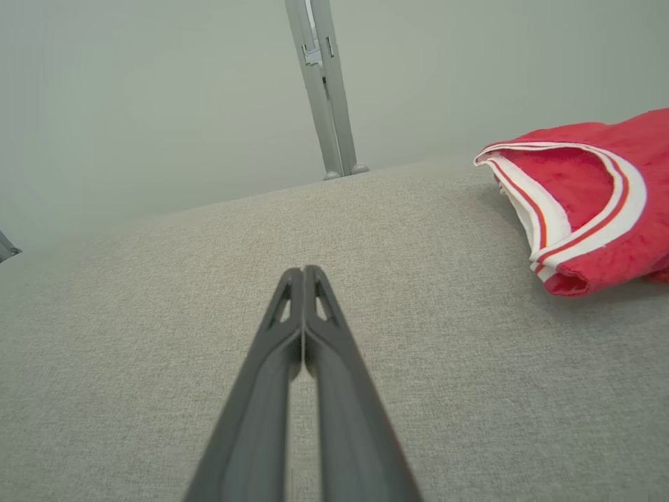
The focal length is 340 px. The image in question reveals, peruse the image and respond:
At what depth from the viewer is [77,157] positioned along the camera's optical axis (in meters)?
0.751

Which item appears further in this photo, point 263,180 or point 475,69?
point 263,180

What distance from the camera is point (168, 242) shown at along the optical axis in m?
0.417

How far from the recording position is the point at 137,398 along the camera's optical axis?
0.239 metres

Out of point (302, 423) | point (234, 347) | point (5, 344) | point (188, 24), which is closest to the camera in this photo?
point (302, 423)

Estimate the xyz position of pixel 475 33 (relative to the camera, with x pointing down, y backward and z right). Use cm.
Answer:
(-39.9, -64.7, 25.7)

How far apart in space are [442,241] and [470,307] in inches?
2.99

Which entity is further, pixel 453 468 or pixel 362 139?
pixel 362 139

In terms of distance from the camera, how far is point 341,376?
0.227ft

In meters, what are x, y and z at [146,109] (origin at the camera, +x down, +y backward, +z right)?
(-0.312, -0.696, -0.409)

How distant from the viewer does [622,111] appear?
73.9 centimetres

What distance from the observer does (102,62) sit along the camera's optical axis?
2.077 feet

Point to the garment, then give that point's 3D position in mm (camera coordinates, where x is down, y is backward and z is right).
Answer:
(619, 196), at (-35, -232, 179)

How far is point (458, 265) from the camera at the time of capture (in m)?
0.284

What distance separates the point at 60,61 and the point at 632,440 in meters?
0.969

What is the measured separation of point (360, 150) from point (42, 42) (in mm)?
700

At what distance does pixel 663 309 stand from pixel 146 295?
406 mm

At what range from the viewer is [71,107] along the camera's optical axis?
68.0cm
